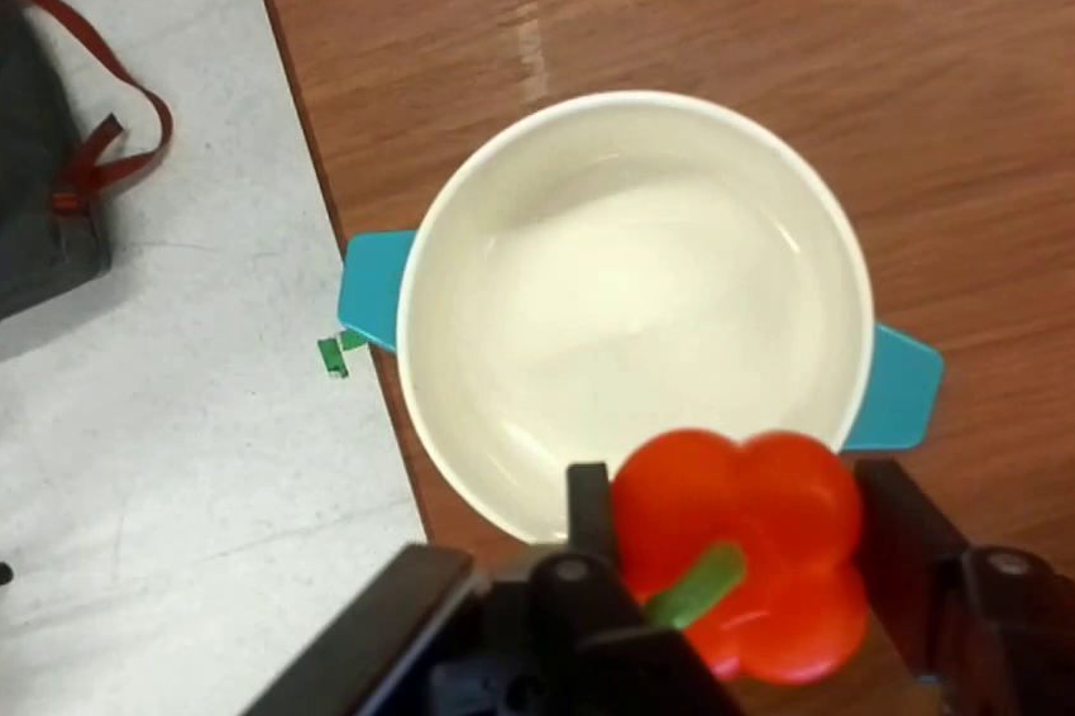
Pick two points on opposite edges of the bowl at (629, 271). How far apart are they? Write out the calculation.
Real size ≈ 12.0 cm
Opposite edges: (399, 366), (857, 237)
Size in the image = √((857 − 399)² + (366 − 237)²) = 476 px
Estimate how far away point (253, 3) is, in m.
0.981
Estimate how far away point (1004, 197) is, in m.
0.275
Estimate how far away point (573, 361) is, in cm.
29.9
